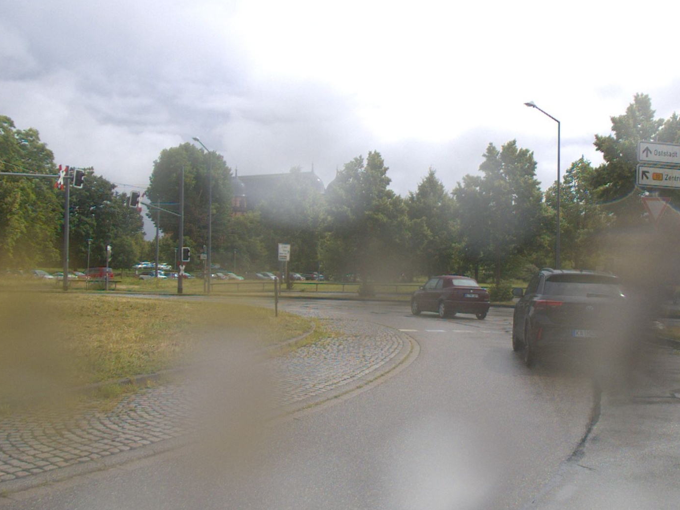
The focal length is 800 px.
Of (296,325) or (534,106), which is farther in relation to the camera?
(534,106)

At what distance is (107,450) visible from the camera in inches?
244

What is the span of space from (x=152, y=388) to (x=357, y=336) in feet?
24.9

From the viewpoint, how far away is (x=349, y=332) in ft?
56.4

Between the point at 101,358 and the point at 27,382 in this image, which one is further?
the point at 101,358

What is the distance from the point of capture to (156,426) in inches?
274

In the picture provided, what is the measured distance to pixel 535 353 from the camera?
12119mm

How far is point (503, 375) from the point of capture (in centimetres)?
1165

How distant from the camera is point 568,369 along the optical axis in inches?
471

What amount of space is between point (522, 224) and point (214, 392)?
3841 centimetres

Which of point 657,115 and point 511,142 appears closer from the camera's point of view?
point 657,115

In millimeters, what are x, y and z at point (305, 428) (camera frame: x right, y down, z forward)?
(-314, 1529, 7341)

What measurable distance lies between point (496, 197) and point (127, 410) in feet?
129

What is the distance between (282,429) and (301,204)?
5800 cm

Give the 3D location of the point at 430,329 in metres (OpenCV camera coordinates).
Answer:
(2.25, 1.77, 19.75)

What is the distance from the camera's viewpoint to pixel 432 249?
57550mm

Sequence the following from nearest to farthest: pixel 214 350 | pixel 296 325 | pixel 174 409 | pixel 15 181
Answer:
pixel 174 409
pixel 214 350
pixel 296 325
pixel 15 181

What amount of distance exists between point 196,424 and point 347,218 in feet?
147

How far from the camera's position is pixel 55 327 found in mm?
14661

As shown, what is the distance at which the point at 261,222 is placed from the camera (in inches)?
2654

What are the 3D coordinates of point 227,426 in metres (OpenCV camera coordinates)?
(-1.00, 1.47, 7.15)

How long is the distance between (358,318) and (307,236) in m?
43.1

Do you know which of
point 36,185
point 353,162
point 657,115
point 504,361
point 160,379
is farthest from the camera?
point 36,185
